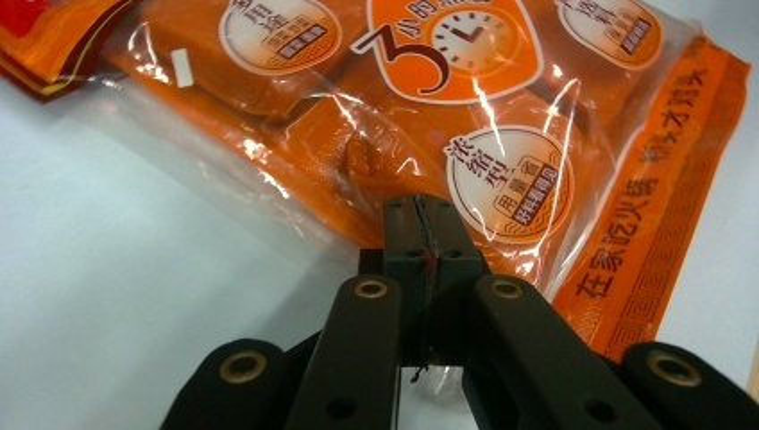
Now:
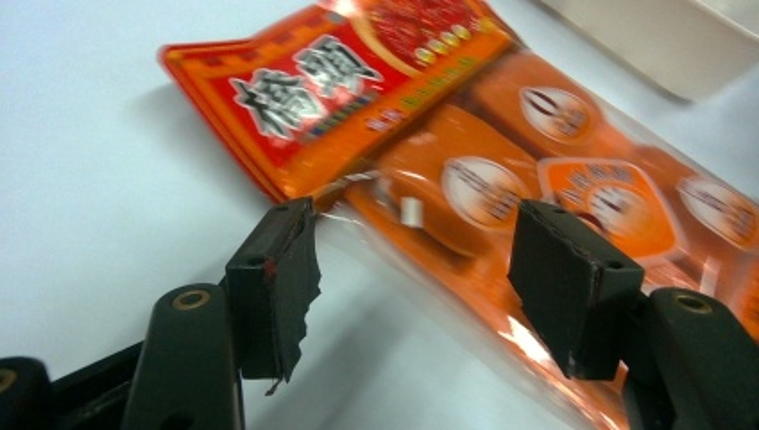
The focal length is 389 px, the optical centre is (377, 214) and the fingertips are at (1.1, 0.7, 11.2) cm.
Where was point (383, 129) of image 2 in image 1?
out of view
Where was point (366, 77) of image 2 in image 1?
out of view
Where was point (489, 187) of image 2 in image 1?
[284, 21]
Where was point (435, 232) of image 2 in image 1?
[214, 88]
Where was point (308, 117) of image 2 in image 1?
out of view
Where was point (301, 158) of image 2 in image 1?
[49, 18]
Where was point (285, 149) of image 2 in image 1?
[31, 10]
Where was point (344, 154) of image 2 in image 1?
[99, 7]
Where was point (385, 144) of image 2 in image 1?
out of view
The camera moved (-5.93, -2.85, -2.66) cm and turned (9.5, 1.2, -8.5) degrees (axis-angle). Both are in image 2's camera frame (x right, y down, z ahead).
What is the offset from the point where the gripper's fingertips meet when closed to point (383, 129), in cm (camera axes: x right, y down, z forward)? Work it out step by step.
In image 1: out of view, so can't triangulate
Estimated depth ≈ 16.6 cm
Right of the camera = (x − centre x) × depth / focal length = (383 − 377) × 16.6 / 389 = 0.3 cm
Down from the camera = (y − centre y) × depth / focal length = (129 − 214) × 16.6 / 389 = -3.6 cm
From the fingertips = (right, down, depth) − fingertips = (0.3, -3.6, 16.6) − (1.1, 0.7, 11.2) = (-0.8, -4.3, 5.4) cm
Between the fingers? no
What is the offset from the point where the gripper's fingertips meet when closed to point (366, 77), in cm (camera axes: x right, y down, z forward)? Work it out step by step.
In image 1: out of view, so can't triangulate
Estimated depth ≈ 18.1 cm
Right of the camera = (x − centre x) × depth / focal length = (366 − 377) × 18.1 / 389 = -0.5 cm
Down from the camera = (y − centre y) × depth / focal length = (77 − 214) × 18.1 / 389 = -6.4 cm
From the fingertips = (right, down, depth) − fingertips = (-0.5, -6.4, 18.1) − (1.1, 0.7, 11.2) = (-1.6, -7.1, 6.9) cm
Between the fingers? no
